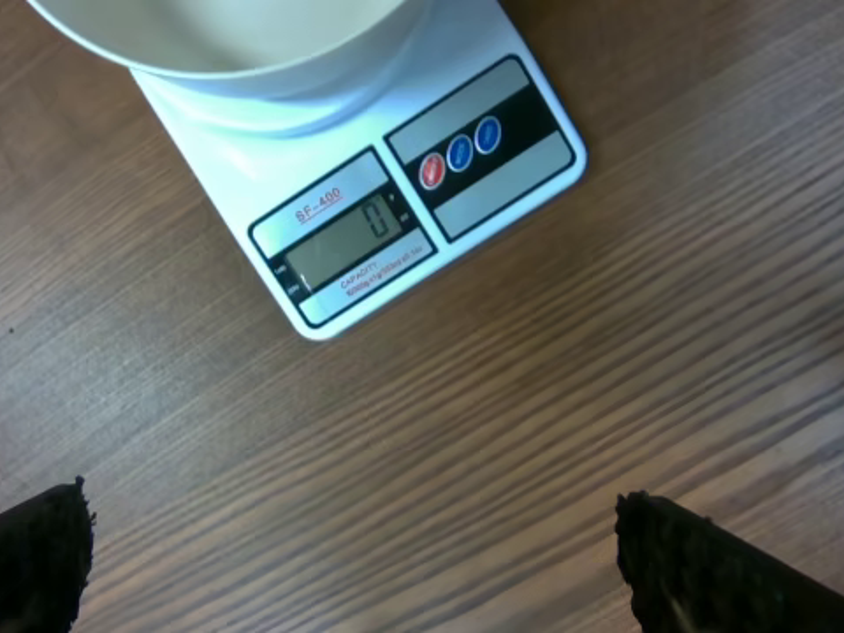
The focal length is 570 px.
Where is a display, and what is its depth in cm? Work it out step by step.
Position in the image: (364, 227)
Edges: (295, 273), (391, 212)
Size in the image = √((391 − 295)² + (273 − 212)²) = 114 px
Physical size ≈ 5.1 cm
Distance = focal length × physical size / size in the image = 570 × 5.1 / 114 = 25.5 cm
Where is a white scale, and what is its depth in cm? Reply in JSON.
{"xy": [364, 176], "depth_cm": 25.2}
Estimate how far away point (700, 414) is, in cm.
26.8
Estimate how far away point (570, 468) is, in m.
0.27
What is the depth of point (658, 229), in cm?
26.6
